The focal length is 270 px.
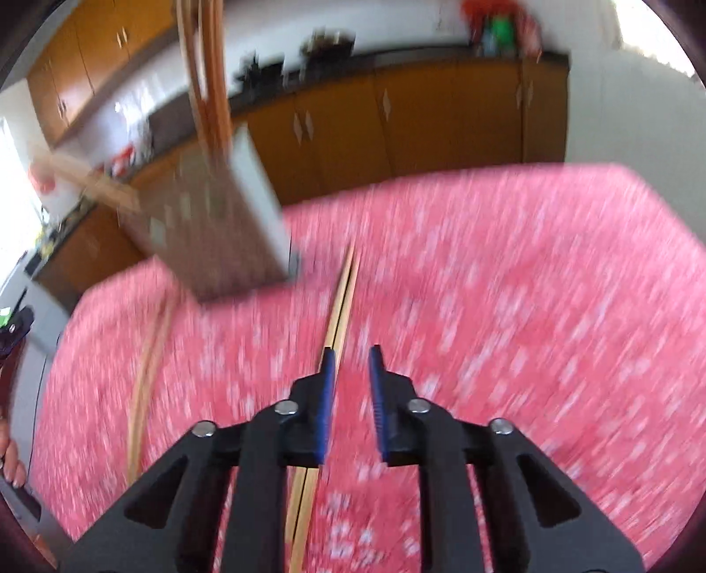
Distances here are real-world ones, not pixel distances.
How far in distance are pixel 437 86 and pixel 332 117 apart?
55.0cm

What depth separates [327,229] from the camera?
32.0 centimetres

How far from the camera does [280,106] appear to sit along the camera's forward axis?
1.068 meters

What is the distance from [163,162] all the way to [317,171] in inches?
36.43

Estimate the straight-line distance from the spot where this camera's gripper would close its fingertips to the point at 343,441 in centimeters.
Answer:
7.1

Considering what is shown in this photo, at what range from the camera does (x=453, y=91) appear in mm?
1028

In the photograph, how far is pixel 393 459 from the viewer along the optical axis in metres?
0.067

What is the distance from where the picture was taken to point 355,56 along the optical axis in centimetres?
127.7

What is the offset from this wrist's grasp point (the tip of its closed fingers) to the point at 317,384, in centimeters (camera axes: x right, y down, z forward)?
(-1.4, 0.0, -3.4)

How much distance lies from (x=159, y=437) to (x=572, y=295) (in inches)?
15.58

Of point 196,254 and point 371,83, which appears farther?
point 371,83

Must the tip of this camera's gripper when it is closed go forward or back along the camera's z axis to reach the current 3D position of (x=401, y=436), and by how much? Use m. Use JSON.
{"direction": "back", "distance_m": 0.058}

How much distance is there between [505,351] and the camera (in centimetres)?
16.9

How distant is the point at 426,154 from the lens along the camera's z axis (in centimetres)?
130.1

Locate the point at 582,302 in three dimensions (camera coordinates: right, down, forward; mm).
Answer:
(197, 14, 172)

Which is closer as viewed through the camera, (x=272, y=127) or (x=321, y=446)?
(x=321, y=446)

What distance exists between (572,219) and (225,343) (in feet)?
1.335

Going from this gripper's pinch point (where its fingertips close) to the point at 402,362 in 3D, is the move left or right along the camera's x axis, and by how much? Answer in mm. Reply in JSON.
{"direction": "right", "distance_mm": 34}

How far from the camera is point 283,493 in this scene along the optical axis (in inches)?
1.93

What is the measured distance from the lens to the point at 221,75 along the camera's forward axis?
111 millimetres

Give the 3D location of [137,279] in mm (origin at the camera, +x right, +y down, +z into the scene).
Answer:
(-394, -13, 384)

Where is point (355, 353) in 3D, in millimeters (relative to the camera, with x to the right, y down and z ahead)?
(2, 51, 202)

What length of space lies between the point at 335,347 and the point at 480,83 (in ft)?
4.824

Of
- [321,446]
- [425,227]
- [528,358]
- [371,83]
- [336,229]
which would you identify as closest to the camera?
[321,446]

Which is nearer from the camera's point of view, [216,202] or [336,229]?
[216,202]

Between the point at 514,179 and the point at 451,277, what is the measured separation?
222 mm

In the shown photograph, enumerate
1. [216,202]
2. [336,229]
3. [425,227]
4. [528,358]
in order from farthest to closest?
[336,229]
[425,227]
[216,202]
[528,358]
